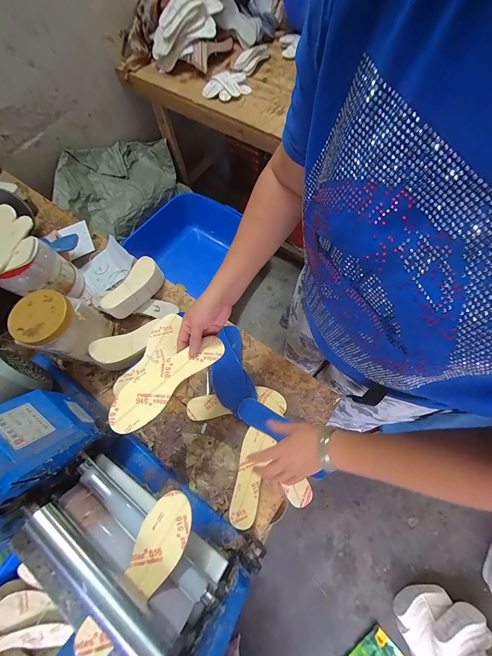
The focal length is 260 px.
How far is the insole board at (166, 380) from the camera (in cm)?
45.7
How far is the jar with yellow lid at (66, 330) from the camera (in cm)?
58.7
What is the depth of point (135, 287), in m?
0.641
